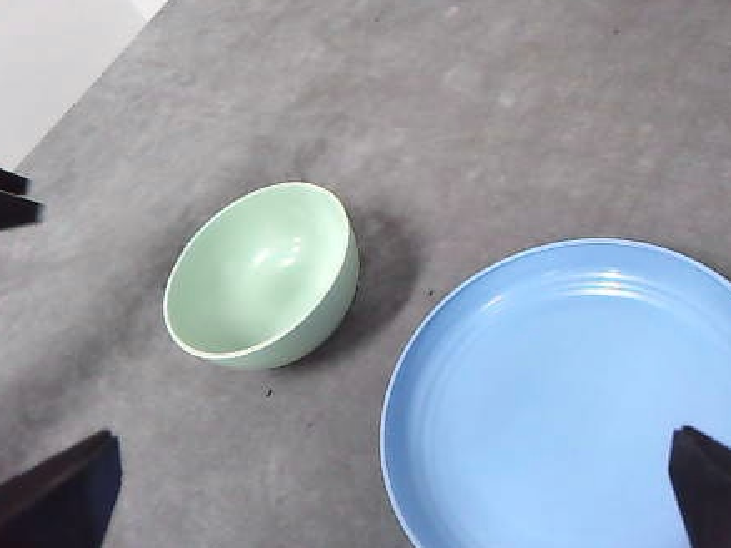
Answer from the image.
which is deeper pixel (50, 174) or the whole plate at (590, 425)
pixel (50, 174)

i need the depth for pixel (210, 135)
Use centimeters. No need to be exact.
69 centimeters

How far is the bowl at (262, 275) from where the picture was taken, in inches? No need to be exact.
22 inches

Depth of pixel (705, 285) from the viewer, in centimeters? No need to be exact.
37 centimeters

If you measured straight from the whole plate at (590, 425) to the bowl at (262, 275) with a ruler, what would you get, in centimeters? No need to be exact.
27 centimeters

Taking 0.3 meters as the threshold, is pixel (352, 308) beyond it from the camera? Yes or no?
yes

